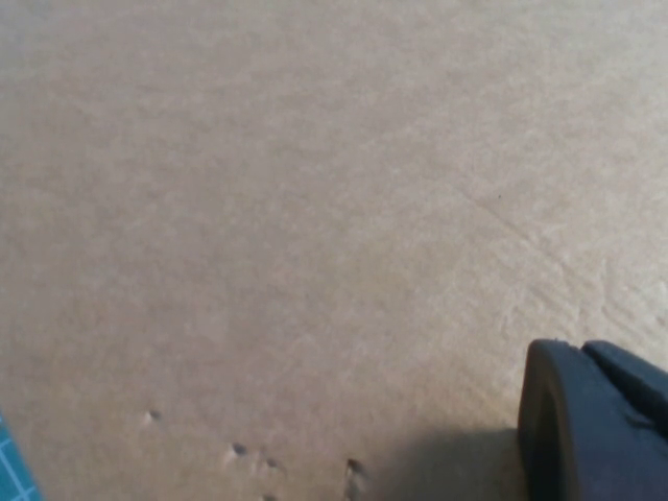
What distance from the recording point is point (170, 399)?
120 mm

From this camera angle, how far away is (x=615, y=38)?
222mm

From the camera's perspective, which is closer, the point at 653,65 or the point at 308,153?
the point at 308,153

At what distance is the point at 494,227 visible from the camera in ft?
0.513

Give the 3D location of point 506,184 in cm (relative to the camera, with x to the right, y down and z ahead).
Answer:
(4.6, -1.9, 16.7)

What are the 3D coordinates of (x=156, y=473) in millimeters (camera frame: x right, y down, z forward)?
(-30, 38, 111)

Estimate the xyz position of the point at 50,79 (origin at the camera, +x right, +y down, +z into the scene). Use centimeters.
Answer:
(-8.1, -5.1, 18.6)

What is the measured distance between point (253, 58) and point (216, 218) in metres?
0.070

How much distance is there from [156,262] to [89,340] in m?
0.023

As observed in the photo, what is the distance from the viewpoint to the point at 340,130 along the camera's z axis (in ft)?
0.583

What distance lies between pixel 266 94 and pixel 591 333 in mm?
110

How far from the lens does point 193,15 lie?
0.703ft

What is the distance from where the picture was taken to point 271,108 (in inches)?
7.20

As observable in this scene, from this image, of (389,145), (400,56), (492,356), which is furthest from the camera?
(400,56)

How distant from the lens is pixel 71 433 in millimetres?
115

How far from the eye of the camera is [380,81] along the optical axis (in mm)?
195

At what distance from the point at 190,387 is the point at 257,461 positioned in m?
0.020

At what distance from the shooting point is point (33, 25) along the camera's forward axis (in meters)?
0.205

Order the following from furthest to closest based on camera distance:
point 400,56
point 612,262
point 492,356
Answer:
1. point 400,56
2. point 612,262
3. point 492,356

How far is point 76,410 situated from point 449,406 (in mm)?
70

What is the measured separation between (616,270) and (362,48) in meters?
0.107

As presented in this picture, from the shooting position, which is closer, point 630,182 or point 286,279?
point 286,279
